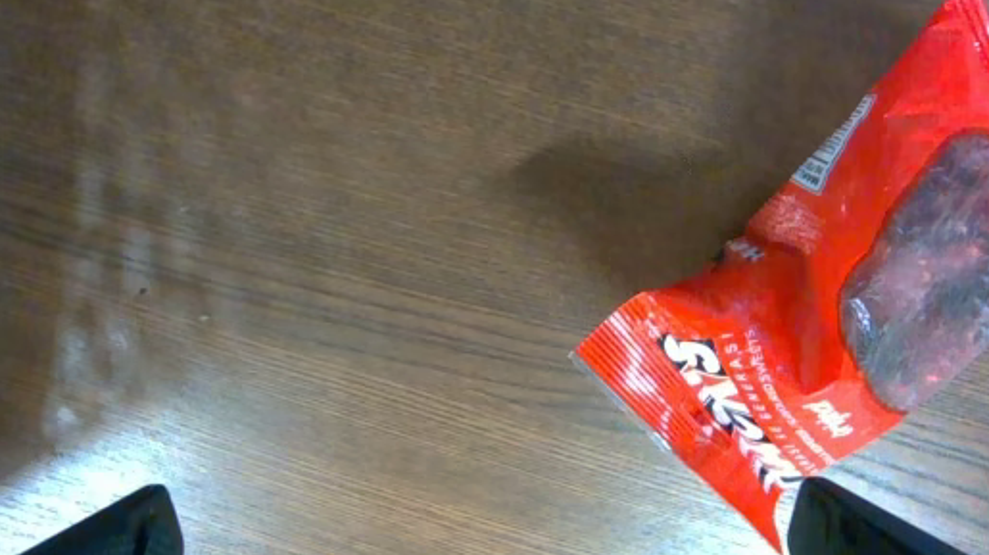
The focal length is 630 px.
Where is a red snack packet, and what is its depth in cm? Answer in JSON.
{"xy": [771, 360], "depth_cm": 18.1}
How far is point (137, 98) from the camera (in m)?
0.243
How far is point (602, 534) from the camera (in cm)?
26.3
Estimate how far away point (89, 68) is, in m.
0.242
